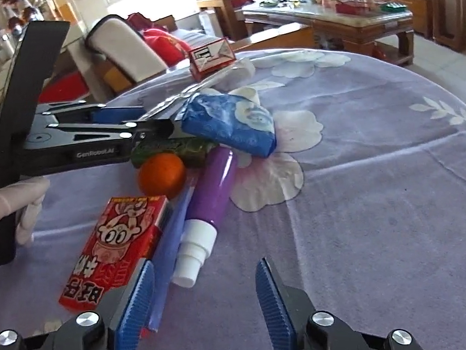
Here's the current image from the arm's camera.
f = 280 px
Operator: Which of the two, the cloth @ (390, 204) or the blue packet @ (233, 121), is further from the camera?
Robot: As for the cloth @ (390, 204) and the blue packet @ (233, 121), the farther away is the blue packet.
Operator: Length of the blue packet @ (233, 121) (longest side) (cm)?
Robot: The estimated length of the blue packet @ (233, 121) is 7.0 cm.
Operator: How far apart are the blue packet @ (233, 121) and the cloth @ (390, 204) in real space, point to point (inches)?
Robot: Going straight from the blue packet @ (233, 121) to the cloth @ (390, 204) covers 4.9 in.
